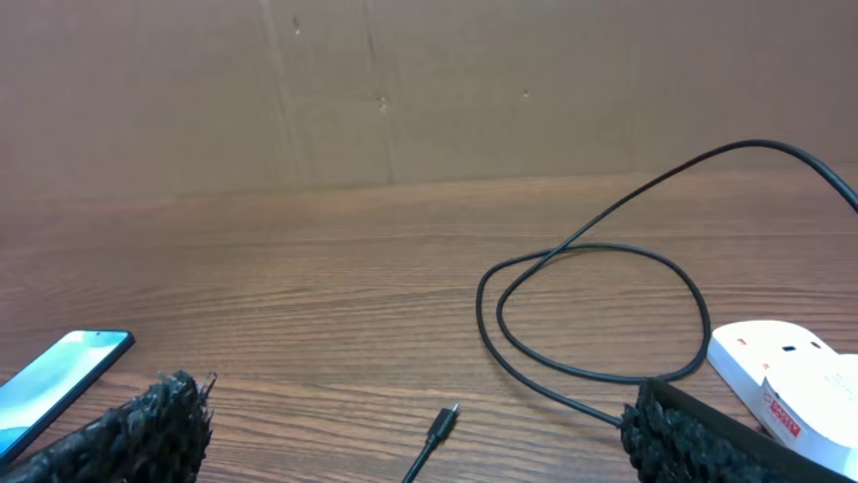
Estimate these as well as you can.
For alignment with the phone, would you move the gripper left or right?
Answer: left
Tell me the along-axis distance from the gripper's tips to the white adapter. In cm, please.
Answer: 11.8
The white adapter on the left side of the tool? Write 1 for yes and 0 for no.
Answer: 0
Along the line the hand is pointing, how far ahead of the fingertips does the phone lie? In cm, please.
Answer: 19.5
